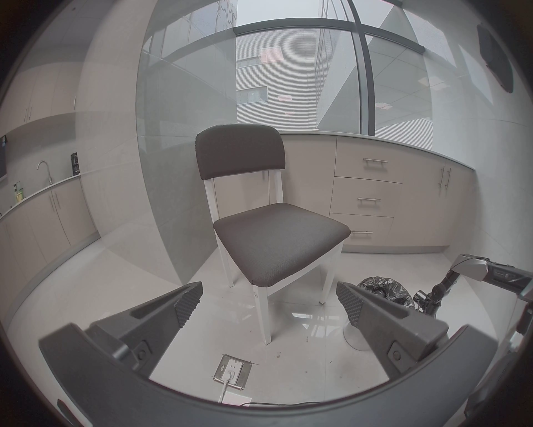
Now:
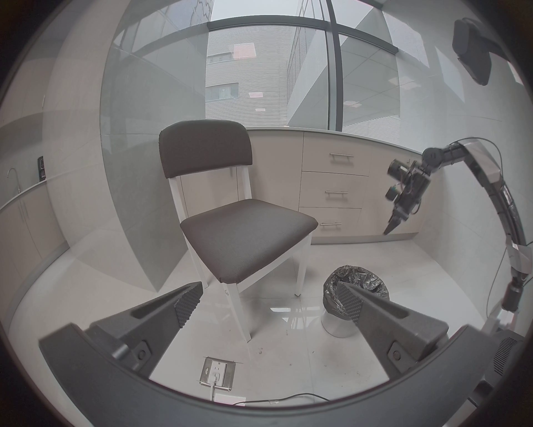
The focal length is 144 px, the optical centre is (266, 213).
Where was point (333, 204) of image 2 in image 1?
[365, 212]
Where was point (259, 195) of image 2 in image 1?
[290, 200]
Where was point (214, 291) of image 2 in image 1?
[239, 291]
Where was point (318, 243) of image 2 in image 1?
[348, 252]
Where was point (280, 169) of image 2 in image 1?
[312, 174]
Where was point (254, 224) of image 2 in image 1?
[287, 228]
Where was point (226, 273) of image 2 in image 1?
[258, 276]
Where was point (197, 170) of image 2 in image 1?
[232, 173]
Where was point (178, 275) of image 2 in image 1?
[205, 273]
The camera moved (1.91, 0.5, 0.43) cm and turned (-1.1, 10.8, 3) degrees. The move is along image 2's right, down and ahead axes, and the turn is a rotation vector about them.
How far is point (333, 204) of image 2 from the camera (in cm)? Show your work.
Match in image 1: (365, 212)
Lens distortion: too large to triangulate
Depth: about 87.6 cm
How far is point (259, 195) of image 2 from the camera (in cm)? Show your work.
Match in image 1: (290, 200)
Lens distortion: small
Without the rotation = (290, 200) rotated by (1.1, -10.8, -3) degrees = (262, 197)
Shift in x = 262 - 259 = 3 px, too small to triangulate
Depth: about 86.9 cm
